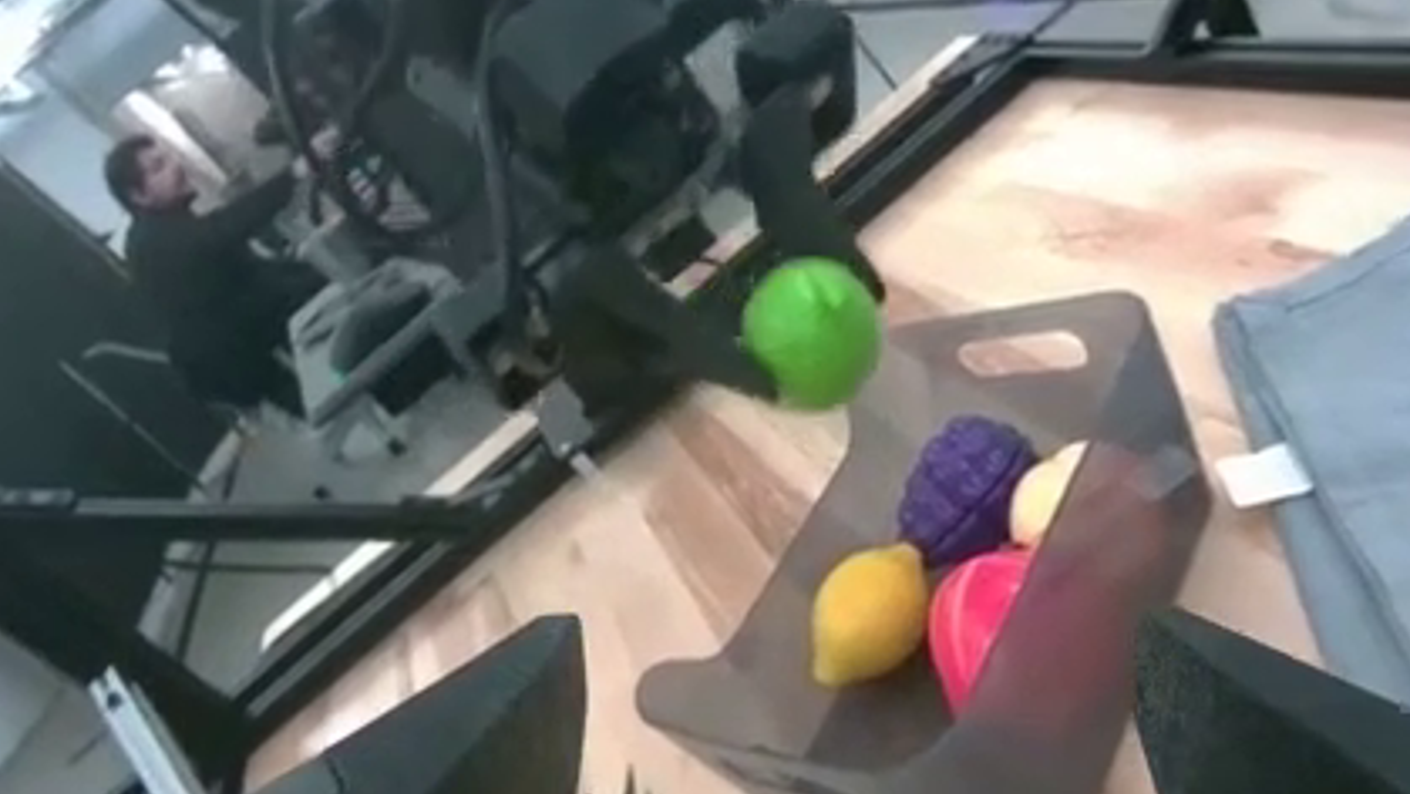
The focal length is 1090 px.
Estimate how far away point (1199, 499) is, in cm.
39.1
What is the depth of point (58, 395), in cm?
390.9
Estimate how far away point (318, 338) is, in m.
1.250
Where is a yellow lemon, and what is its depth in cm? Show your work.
Pixel: (869, 603)
Edges: (869, 550), (869, 677)
Apparent size = 677 - 550 = 127 px
True size: about 4.8 cm
Distance from the camera = focal length * true size / apparent size = 1090 * 4.8 / 127 = 41.2 cm
